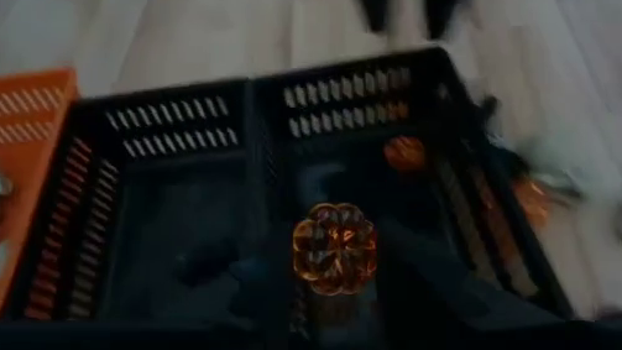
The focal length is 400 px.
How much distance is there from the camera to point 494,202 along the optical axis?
18.6cm

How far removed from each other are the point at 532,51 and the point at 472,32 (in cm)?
4.4

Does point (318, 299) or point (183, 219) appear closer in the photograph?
point (318, 299)

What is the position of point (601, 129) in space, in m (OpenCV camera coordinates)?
(0.181, -0.029, 0.259)

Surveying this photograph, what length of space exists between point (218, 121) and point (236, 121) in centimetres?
1.1

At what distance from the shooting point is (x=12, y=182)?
263 mm

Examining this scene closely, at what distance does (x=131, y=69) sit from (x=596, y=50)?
0.347 meters

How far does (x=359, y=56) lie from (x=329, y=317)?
0.629 ft

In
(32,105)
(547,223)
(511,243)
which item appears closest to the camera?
(511,243)

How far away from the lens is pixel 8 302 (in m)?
0.168

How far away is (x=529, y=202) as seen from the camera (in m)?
0.225

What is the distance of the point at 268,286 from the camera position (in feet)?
0.226

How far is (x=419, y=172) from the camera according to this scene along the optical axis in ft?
0.802

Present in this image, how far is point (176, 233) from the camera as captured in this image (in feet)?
0.782

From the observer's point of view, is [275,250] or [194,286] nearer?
[275,250]

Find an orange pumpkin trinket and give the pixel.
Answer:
(334, 245)

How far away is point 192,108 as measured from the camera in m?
0.234

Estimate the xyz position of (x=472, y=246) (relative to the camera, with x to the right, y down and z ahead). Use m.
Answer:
(0.082, 0.037, 0.210)
